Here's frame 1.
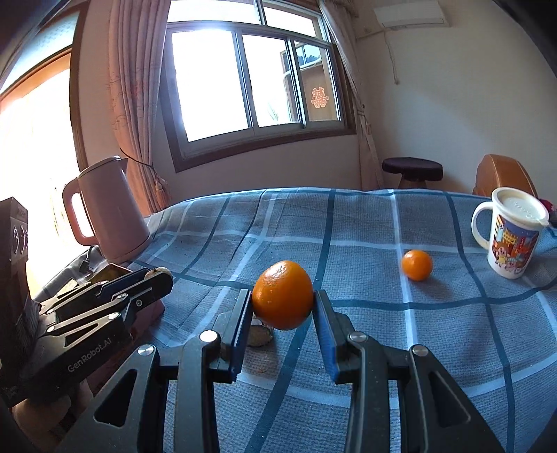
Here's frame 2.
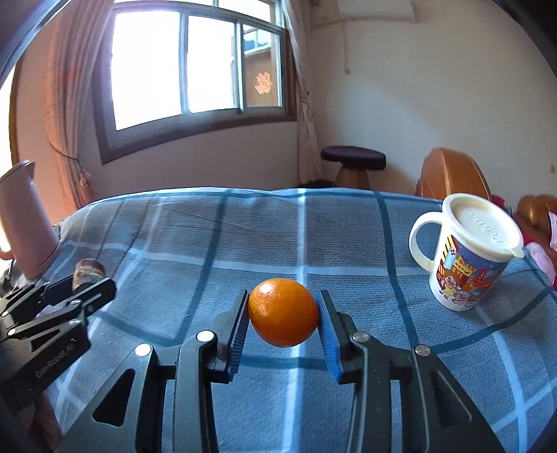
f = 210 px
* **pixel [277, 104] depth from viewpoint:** 182 cm.
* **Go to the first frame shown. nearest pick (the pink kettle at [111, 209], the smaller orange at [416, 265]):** The smaller orange.
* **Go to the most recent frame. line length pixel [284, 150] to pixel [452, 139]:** 171 cm.
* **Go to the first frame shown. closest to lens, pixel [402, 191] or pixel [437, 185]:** Pixel [402, 191].
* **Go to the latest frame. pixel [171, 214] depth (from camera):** 28 cm.
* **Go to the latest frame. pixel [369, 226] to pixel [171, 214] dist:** 27 cm.
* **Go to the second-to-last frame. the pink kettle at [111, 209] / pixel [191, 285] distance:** 28 cm.
